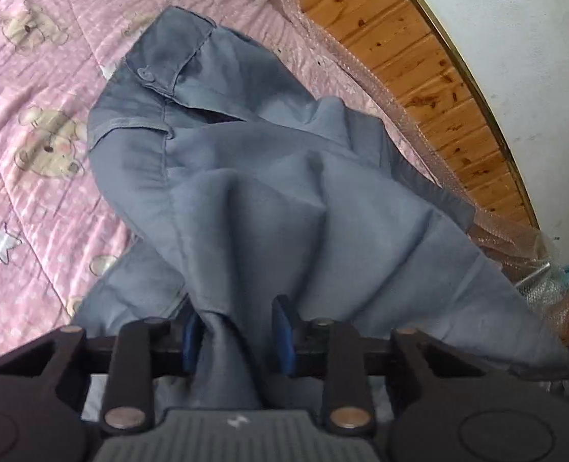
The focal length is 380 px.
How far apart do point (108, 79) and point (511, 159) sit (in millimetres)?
912

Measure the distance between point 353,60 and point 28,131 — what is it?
62.5 centimetres

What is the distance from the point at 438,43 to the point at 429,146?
0.262 meters

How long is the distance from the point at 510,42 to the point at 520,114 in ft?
0.604

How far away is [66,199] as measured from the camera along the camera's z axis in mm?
226

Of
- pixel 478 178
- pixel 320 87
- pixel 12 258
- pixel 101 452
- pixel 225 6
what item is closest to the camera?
pixel 101 452

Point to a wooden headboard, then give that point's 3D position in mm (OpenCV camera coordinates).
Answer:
(389, 25), at (213, -391, 637)

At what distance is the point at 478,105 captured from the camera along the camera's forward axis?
73.6 centimetres

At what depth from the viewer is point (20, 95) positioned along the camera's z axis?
0.215 metres

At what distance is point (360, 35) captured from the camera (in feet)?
2.180

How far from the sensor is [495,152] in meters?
0.820

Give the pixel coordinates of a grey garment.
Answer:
(262,188)

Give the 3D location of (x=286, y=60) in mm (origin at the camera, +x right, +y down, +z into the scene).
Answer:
(7, -266, 554)

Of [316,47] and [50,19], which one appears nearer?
[50,19]

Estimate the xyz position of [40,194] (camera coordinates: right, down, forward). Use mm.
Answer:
(-159, -23, 211)

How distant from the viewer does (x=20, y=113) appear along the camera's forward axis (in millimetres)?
212

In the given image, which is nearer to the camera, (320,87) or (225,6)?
(225,6)

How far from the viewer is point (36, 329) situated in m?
0.183

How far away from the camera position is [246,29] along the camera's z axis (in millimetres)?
501
